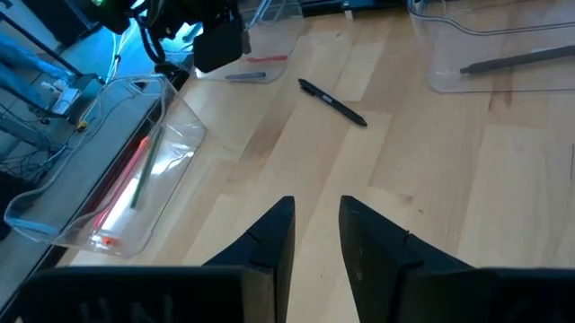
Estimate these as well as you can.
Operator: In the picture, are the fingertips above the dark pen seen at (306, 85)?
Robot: No.
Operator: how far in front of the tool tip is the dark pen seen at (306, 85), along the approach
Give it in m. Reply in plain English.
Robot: Along where the gripper points, the separation between its tips and the dark pen seen at (306, 85) is 0.342 m.
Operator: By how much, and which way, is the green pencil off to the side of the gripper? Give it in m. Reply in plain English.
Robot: The lateral offset of the green pencil from the gripper fingertips is 0.250 m left.
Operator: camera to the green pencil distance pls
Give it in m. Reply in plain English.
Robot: In camera coordinates, the green pencil has a depth of 0.483 m.
